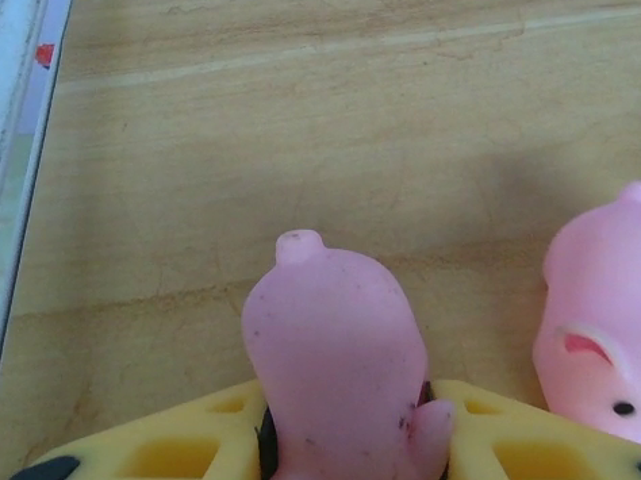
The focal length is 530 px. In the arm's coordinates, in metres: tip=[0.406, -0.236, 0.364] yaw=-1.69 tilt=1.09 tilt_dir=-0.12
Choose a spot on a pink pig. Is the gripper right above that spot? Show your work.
Pink pig: pixel (329, 369)
Where the gripper would land: (355, 372)
Error right in the picture ≈ -0.003 m
Error up in the picture ≈ -0.006 m
Picture right, in the arm's axes = (cos(yaw), sin(yaw)) = (cos(-1.69), sin(-1.69)) = (-0.119, -0.993)
Picture up, in the arm's axes = (-sin(yaw), cos(yaw)) = (0.993, -0.119)
Move = error right × picture right + error up × picture up = -0.003 × (-0.119, -0.993) + (-0.006) × (0.993, -0.119) = (-0.006, 0.004) m
Target = tip + move = (0.406, -0.236) + (-0.006, 0.004) = (0.400, -0.232) m
Length of the move = √((-0.006)² + 0.004²) = 0.007 m
Lined up (within 0.02 m)? 0.007 < 0.02, so yes
